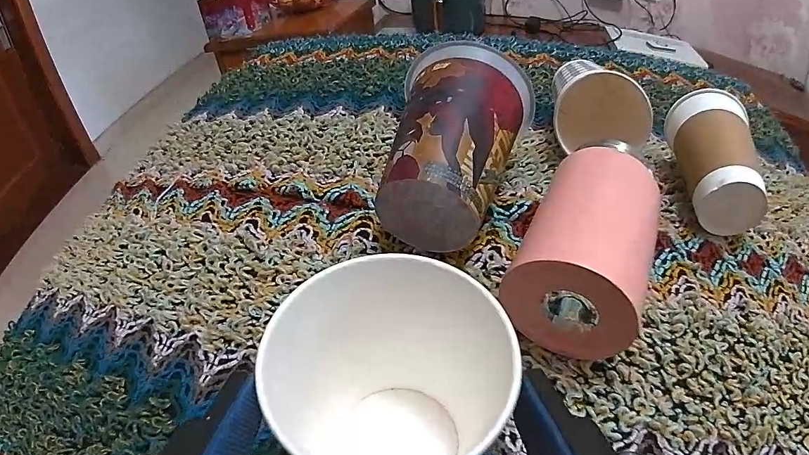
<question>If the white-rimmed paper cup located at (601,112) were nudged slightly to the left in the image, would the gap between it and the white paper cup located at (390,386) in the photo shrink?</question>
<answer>yes</answer>
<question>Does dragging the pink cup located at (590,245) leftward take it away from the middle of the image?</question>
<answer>no</answer>
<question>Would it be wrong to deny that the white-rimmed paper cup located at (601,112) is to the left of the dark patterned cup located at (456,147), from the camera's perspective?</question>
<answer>no</answer>
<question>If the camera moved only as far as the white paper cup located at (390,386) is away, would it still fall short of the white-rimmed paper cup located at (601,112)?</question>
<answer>yes</answer>
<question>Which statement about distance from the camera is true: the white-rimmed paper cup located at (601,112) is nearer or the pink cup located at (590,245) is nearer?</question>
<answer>the pink cup is nearer</answer>
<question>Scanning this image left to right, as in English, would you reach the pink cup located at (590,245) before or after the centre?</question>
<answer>after</answer>
